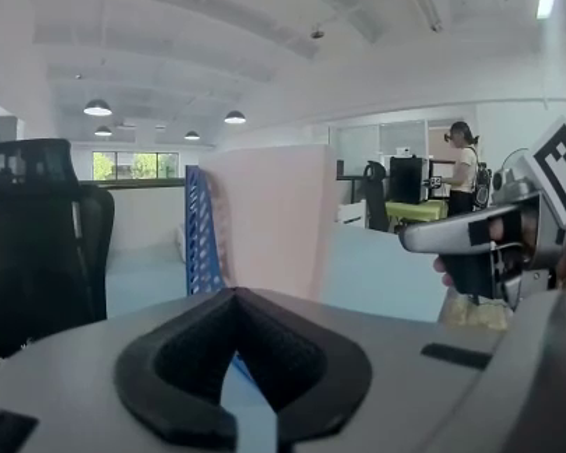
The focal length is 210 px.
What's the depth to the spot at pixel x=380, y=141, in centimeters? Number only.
413.8

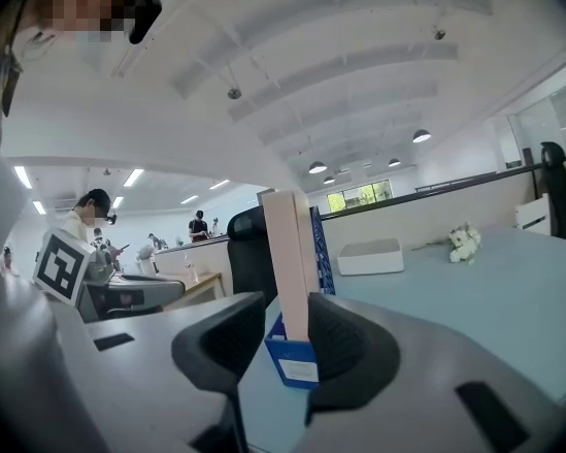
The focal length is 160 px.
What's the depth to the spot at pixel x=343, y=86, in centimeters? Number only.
237.6

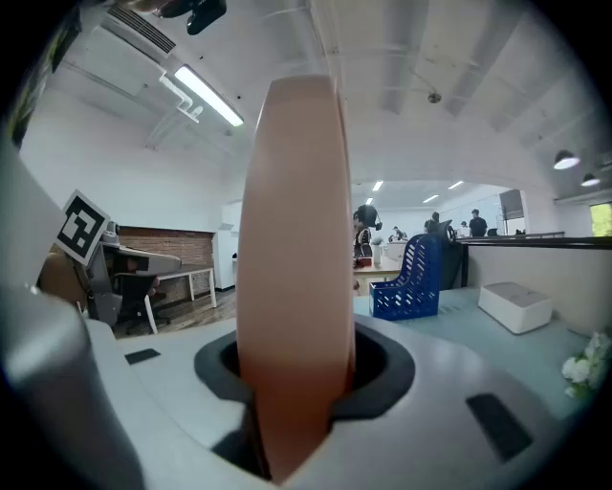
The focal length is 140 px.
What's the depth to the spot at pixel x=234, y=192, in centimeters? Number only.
319.1

